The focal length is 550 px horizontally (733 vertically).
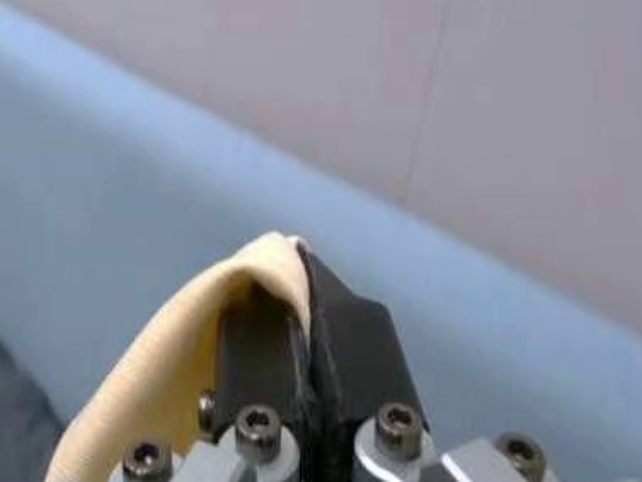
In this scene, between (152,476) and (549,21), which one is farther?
(549,21)

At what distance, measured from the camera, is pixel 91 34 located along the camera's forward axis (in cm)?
84.6

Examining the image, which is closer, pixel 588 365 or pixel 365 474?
pixel 365 474

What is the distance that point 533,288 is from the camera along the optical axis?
48.1 cm

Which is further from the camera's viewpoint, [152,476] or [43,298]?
[43,298]

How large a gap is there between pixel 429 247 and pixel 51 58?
0.537 m

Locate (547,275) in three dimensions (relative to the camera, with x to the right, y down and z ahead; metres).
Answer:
(0.213, 0.026, 0.565)

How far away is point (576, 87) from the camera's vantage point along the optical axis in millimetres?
528

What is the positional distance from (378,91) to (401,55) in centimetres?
3.6

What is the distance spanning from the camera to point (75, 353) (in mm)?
696

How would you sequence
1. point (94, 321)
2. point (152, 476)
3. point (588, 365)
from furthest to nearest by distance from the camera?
point (94, 321) → point (588, 365) → point (152, 476)

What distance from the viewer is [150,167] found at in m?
0.606

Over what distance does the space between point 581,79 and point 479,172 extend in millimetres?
105

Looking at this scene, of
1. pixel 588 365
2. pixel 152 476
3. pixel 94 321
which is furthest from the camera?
pixel 94 321

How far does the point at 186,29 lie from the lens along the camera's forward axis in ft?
2.440

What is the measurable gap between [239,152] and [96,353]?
282 millimetres

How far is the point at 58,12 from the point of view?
88.0 cm

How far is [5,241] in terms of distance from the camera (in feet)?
2.486

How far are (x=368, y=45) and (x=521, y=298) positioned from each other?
26.7cm

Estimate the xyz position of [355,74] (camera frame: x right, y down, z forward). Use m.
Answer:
(0.035, -0.137, 0.633)

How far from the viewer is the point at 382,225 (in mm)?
521

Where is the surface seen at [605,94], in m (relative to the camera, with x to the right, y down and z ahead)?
(0.238, -0.092, 0.517)

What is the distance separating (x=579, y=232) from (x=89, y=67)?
1.920ft
